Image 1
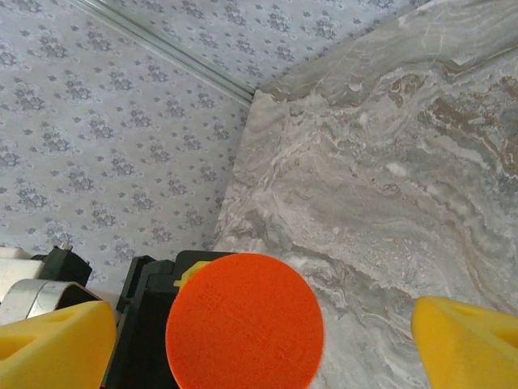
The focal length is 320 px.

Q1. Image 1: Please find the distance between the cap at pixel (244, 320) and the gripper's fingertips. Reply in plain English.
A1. Measured at the fingertips, my distance to the cap at pixel (244, 320) is 0.6 centimetres.

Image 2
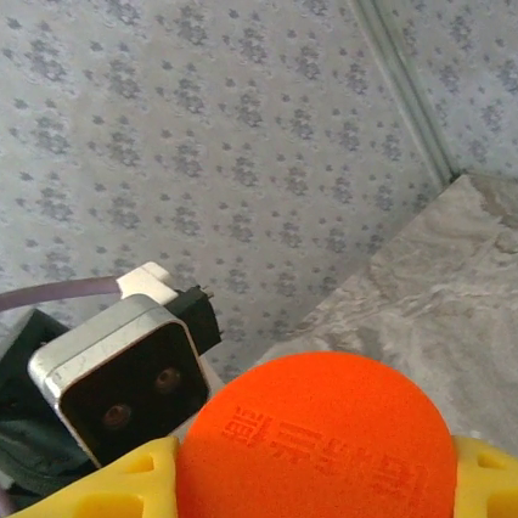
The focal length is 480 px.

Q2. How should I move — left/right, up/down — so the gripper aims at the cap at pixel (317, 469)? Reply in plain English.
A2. The lateral and vertical move bringing the gripper in line with the cap at pixel (317, 469) is 0.1 centimetres right and 1.1 centimetres up.

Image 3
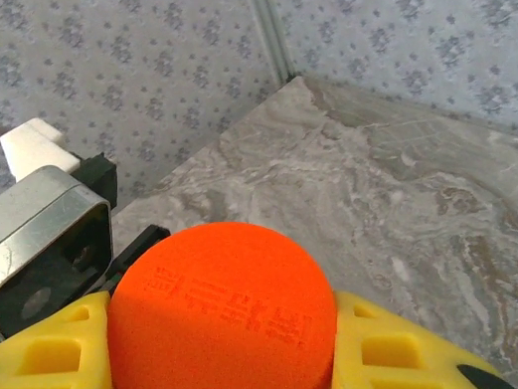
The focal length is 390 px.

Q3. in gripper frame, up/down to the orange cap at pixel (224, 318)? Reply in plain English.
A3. To bring the jaws onto the orange cap at pixel (224, 318) vertically in the wrist view, the gripper should travel 1.1 centimetres up.

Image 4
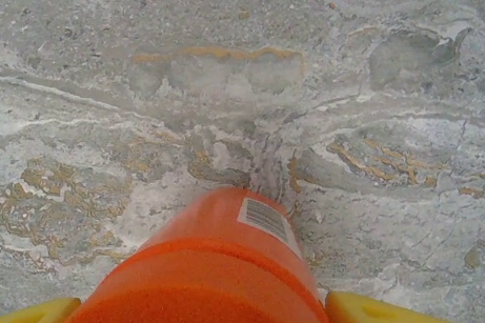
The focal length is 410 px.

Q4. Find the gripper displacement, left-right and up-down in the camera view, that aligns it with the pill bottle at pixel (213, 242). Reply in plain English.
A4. The in-plane displacement between the gripper axis and the pill bottle at pixel (213, 242) amounts to 0.2 centimetres right and 2.5 centimetres up.

